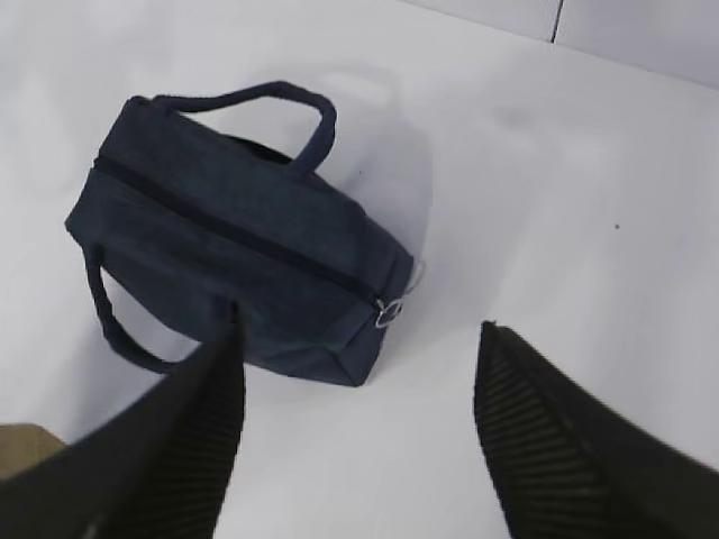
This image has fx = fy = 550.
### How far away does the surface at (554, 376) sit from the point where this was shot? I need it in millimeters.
95 millimeters

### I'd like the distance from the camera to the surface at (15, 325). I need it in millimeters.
575 millimeters

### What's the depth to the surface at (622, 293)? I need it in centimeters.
47.9 centimeters

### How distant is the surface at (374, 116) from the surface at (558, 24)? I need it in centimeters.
21.1 centimeters

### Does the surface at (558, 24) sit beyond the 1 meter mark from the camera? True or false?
false

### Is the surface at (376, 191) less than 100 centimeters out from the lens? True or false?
true

